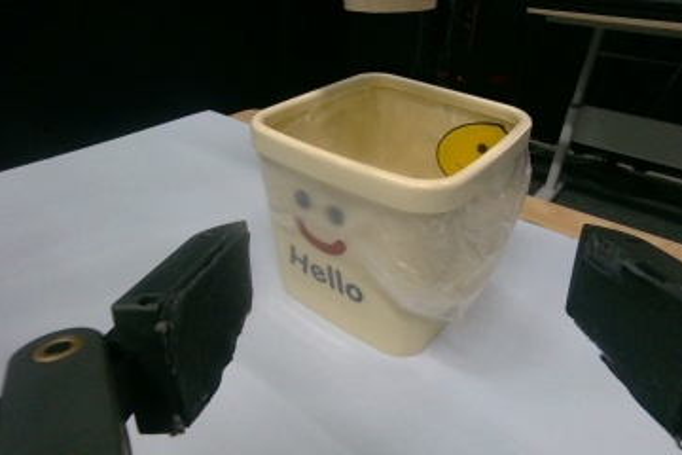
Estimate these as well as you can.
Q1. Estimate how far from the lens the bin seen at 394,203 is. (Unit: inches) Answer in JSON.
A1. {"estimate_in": 8.6}

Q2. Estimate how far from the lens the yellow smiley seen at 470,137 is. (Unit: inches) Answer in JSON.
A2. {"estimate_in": 13.2}

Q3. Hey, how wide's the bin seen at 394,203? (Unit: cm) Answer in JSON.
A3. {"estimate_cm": 16.5}

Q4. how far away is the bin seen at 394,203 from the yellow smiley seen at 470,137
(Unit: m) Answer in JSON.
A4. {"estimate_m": 0.150}

